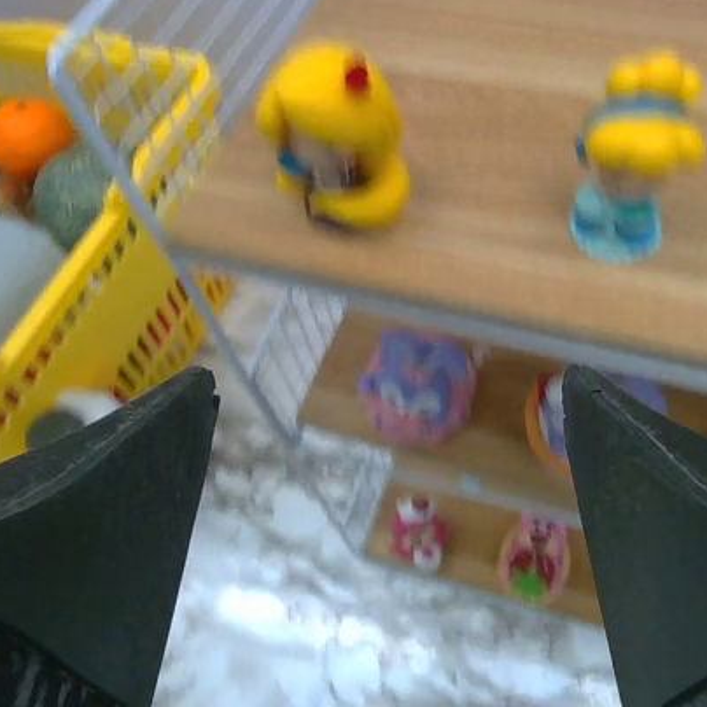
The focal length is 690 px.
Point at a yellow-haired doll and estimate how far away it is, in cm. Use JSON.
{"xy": [641, 133], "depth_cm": 16.1}
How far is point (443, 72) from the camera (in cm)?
25.1
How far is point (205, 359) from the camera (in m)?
0.68
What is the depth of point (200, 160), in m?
0.24
